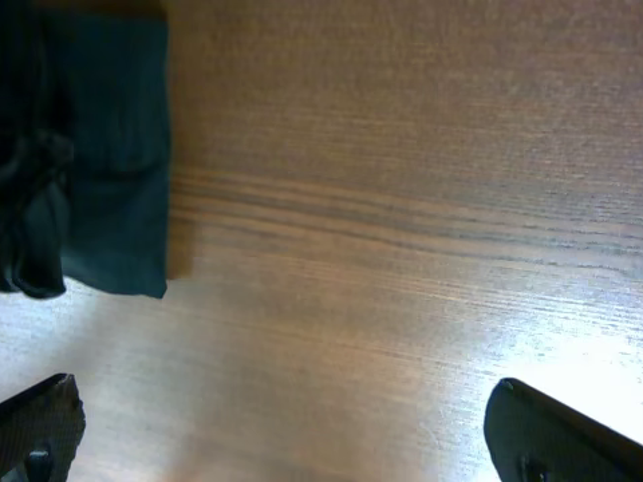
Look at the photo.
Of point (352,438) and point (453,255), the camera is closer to point (453,255).
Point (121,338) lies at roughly 32.1 centimetres from the camera.
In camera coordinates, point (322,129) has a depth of 24.6 centimetres.
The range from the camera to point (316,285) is 27.5 centimetres.
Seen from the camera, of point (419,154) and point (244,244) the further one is point (244,244).
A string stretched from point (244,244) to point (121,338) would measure 13.5 centimetres.
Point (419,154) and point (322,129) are 5.5 centimetres apart.
